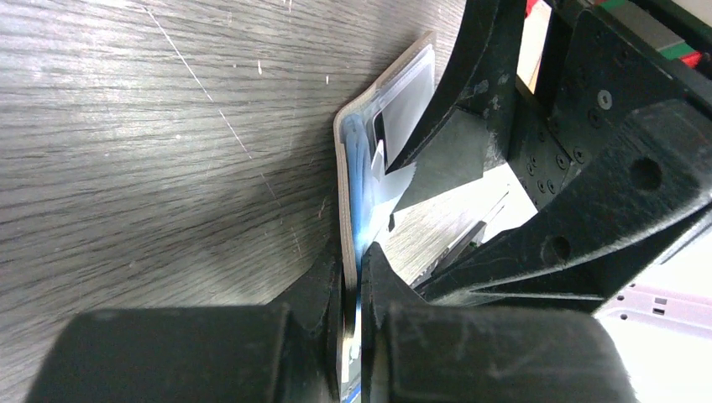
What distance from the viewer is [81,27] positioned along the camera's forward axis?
0.070 metres

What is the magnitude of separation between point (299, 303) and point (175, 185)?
4.9 cm

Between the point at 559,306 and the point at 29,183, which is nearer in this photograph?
the point at 29,183

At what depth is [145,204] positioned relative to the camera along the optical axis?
9.3cm

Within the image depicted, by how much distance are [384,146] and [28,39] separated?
0.433 ft

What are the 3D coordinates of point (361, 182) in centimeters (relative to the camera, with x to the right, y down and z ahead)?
(0.2, -0.8, 13.8)

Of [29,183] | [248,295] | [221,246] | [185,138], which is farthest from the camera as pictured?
[248,295]

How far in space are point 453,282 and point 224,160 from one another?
91 millimetres

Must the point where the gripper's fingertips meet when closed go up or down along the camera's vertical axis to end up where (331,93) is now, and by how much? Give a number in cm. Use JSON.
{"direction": "up", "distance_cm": 6.1}

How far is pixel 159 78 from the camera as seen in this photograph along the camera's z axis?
0.086 meters

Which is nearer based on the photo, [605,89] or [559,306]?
[605,89]

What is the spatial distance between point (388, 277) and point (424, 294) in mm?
53

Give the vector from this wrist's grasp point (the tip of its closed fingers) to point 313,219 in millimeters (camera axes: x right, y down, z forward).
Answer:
(-16, -11, 13)

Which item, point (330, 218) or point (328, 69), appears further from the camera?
point (330, 218)

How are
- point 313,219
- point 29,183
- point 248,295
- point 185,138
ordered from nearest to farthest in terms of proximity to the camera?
point 29,183 < point 185,138 < point 248,295 < point 313,219

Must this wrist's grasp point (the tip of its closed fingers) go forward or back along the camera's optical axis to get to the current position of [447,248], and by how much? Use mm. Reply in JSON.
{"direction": "forward", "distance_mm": 266}

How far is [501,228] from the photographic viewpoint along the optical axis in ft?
2.458

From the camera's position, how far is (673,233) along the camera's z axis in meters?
0.084

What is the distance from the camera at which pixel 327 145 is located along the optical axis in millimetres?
153

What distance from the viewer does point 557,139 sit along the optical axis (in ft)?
0.450

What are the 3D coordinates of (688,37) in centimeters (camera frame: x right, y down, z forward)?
(8.0, -4.0, 8.7)

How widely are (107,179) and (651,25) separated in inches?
5.44

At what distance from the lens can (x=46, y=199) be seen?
0.244 feet

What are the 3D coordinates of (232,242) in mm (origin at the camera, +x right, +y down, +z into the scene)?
(-42, 13, 124)

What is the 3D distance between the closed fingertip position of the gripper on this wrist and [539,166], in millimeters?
89

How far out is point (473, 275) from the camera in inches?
5.08

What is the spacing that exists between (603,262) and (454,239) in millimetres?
322
